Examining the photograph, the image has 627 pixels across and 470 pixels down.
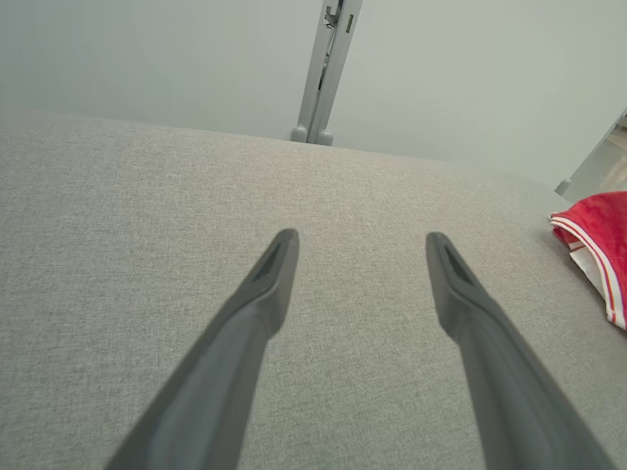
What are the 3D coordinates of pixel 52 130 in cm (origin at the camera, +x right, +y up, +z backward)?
(-25.6, 10.3, -33.0)

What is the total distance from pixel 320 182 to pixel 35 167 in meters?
0.25

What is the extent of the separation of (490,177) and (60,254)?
57.6 centimetres

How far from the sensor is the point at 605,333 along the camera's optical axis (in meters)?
0.29

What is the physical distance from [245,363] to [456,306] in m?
0.05

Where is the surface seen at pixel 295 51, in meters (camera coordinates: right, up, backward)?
(-0.038, 0.389, -0.662)

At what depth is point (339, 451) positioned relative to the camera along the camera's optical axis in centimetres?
17.8

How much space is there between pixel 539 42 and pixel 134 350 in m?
1.03

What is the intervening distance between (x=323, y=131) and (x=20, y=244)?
676 millimetres

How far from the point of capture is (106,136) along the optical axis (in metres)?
0.34

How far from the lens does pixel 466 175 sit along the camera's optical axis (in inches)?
19.75

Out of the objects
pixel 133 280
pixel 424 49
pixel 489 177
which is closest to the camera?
pixel 133 280

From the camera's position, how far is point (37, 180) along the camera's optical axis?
270mm

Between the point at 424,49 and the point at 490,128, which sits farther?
the point at 490,128

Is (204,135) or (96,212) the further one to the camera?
(204,135)

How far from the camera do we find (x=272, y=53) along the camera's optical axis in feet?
2.15

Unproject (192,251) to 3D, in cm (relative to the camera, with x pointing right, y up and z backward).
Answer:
(-8.9, -1.2, -24.8)

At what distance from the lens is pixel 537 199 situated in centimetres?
50.4

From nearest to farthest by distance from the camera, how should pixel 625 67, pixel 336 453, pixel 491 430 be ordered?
pixel 491 430 < pixel 336 453 < pixel 625 67

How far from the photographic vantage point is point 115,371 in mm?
182

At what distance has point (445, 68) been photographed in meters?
0.74

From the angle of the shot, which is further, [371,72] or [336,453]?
[371,72]
